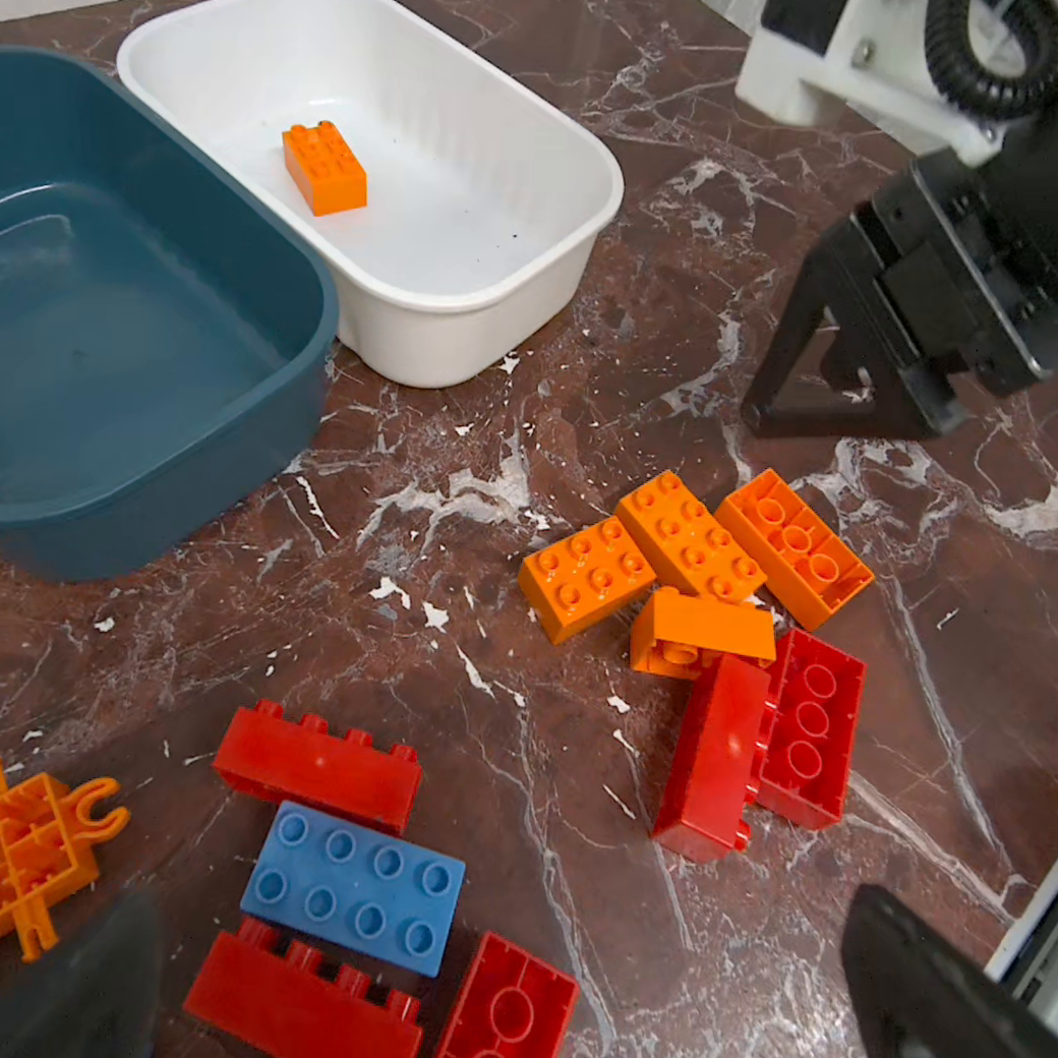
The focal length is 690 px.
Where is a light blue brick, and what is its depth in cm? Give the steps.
Location: (353, 896)
Opposite edges: (260, 855), (452, 921)
Size in pixels = sqrt((452 - 260)^2 + (921 - 855)^2) = 203 px
Real size ≈ 6.4 cm
Depth = focal length * real size / size in pixels = 690 * 6.4 / 203 = 21.8 cm
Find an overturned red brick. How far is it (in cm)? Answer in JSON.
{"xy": [488, 1042], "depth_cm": 20.1}
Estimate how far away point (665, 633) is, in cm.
26.1
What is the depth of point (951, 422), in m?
0.209
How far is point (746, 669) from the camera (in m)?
0.258
